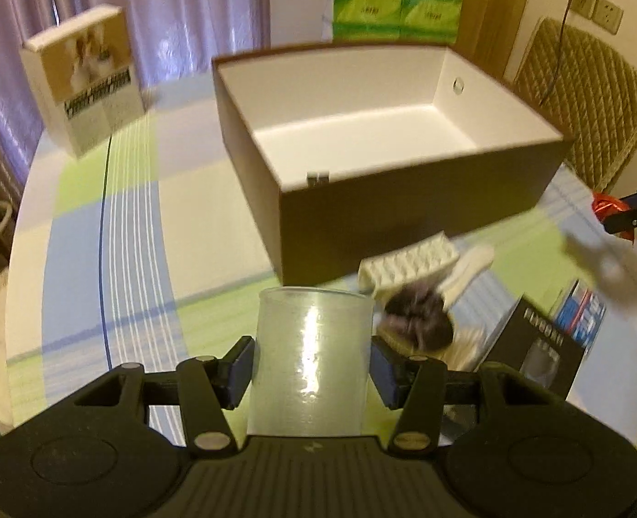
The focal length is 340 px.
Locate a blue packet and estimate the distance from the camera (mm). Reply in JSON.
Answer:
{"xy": [582, 307], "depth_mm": 247}

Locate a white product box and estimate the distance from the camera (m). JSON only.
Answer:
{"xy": [86, 78], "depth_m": 0.309}

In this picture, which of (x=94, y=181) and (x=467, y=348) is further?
(x=94, y=181)

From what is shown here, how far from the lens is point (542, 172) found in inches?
11.57

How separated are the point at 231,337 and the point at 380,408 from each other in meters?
0.12

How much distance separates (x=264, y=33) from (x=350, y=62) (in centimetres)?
95.2

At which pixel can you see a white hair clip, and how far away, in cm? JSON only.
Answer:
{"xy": [412, 263], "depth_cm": 25.4}

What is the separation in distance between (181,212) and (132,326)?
0.416 feet

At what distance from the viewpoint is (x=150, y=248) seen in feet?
0.96

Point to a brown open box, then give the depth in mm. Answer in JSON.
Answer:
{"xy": [388, 207], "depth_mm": 231}

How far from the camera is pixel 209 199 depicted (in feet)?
1.09

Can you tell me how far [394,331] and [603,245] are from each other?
364 millimetres

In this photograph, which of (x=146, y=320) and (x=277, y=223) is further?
(x=146, y=320)

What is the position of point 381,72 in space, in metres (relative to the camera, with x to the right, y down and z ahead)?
(0.082, -0.242, 0.392)

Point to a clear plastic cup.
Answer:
[310,358]

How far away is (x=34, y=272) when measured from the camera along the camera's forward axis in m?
0.26

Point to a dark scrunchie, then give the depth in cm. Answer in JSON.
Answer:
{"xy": [420, 315], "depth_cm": 22.8}

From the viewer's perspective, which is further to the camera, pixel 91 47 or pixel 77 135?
pixel 77 135

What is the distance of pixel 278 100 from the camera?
14.76 inches

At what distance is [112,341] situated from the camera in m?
0.24

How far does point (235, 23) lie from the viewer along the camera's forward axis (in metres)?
0.96

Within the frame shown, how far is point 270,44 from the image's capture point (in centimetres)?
110.4

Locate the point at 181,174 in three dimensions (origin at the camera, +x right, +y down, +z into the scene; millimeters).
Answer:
(-152, -95, 353)
